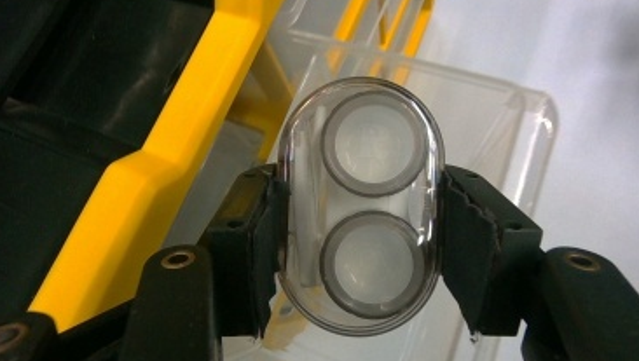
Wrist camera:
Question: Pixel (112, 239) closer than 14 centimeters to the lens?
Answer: Yes

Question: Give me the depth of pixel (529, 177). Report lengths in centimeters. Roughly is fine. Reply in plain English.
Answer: The distance between the lens and pixel (529, 177) is 38 centimeters.

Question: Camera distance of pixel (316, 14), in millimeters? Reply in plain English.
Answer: From the lens, pixel (316, 14) is about 187 millimeters away.

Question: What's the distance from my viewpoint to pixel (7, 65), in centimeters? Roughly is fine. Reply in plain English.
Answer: Pixel (7, 65) appears at a camera distance of 12 centimeters.

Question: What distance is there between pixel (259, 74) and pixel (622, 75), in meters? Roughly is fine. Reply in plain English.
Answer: The distance of pixel (259, 74) from pixel (622, 75) is about 0.43 meters.

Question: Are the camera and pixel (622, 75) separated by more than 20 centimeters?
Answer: Yes

